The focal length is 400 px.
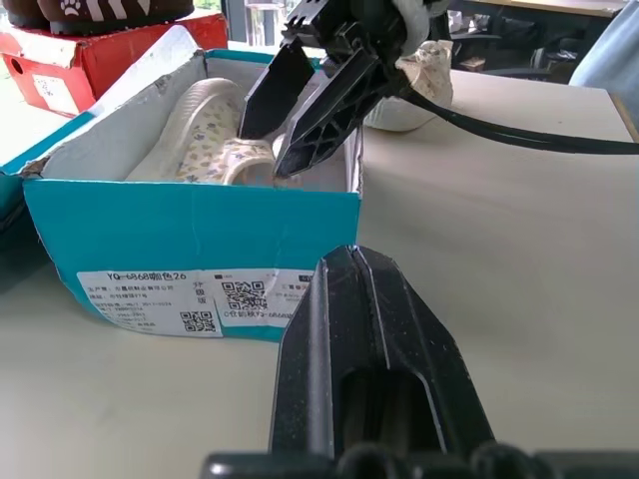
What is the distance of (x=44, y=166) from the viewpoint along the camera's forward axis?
0.148 meters

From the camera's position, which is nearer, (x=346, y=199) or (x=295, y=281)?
(x=346, y=199)

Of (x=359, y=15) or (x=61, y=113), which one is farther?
(x=61, y=113)

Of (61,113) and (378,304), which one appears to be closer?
(378,304)

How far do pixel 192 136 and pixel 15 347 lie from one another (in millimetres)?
137

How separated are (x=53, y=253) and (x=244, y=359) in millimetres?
90

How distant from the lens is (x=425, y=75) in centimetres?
37.2

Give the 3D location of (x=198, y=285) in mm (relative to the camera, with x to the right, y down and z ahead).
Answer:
(-49, 18, 159)

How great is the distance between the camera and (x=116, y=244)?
149 mm

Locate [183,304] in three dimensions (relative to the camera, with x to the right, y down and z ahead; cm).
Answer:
(-5.8, 2.7, 16.7)

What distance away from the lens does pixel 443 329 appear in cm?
6.6

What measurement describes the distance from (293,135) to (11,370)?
0.546ft

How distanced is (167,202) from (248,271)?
0.040m

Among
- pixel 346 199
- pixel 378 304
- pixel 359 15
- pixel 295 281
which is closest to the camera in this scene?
pixel 378 304

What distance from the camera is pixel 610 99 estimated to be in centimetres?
52.1

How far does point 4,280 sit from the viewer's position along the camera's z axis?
20.9cm

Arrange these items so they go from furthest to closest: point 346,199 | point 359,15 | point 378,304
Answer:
1. point 359,15
2. point 346,199
3. point 378,304

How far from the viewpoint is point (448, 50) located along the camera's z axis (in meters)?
0.385

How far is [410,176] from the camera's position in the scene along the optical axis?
32.0 centimetres

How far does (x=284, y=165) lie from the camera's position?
0.209 meters

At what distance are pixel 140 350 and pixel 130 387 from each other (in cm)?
1.9

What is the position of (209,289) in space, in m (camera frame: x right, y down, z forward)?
(-0.045, 0.020, 0.160)

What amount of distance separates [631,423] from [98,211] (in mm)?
226
